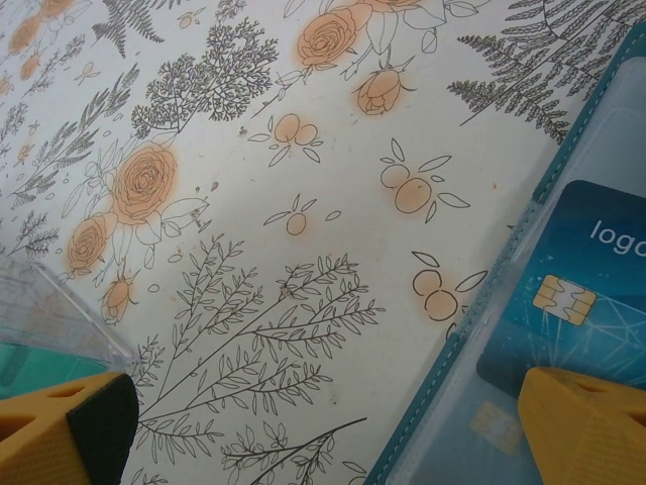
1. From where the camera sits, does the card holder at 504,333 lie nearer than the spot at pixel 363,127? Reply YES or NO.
YES
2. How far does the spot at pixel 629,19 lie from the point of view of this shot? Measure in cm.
11.9 centimeters
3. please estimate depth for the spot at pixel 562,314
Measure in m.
0.095 meters
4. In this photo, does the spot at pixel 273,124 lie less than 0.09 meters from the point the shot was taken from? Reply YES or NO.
NO
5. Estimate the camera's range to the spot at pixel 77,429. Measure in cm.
7.4 centimeters
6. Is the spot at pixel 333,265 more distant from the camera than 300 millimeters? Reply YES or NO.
NO
